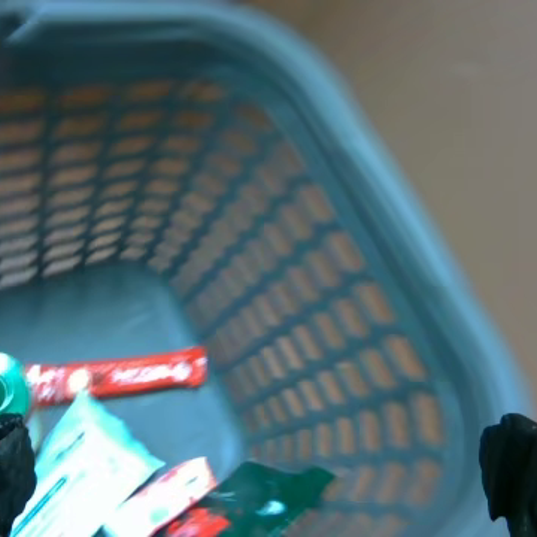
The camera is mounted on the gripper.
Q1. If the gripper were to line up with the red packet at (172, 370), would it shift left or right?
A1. Left

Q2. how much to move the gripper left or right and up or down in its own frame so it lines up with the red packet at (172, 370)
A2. Left: 7.9 cm, then down: 18.6 cm

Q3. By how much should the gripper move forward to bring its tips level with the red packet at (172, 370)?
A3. Around 26.1 cm

